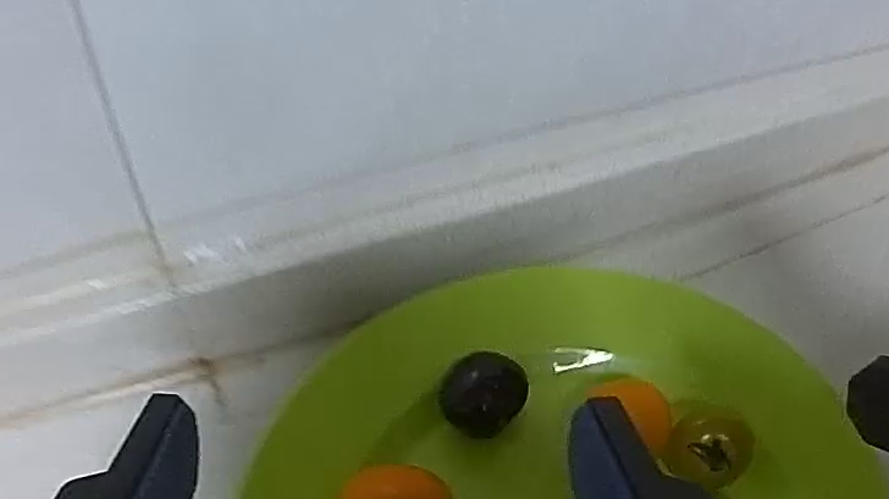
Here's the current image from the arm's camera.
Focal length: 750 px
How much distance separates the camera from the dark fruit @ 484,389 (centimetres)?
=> 23.8
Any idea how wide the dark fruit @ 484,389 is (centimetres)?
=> 2.9
